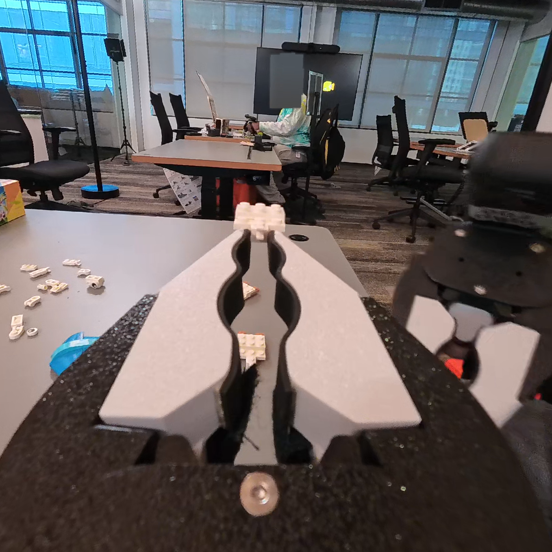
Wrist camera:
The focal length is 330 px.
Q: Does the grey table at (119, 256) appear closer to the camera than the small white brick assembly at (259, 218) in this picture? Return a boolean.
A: False
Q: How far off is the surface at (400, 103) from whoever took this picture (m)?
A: The range from the camera to the surface at (400, 103) is 2.747 m.
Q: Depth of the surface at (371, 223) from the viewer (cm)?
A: The estimated depth of the surface at (371, 223) from the camera is 318.1 cm.
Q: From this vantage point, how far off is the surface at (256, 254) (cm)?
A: From the viewpoint of this photo, the surface at (256, 254) is 48.6 cm away.
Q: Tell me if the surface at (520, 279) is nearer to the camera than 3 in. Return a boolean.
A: False
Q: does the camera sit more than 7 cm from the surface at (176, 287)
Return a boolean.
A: True
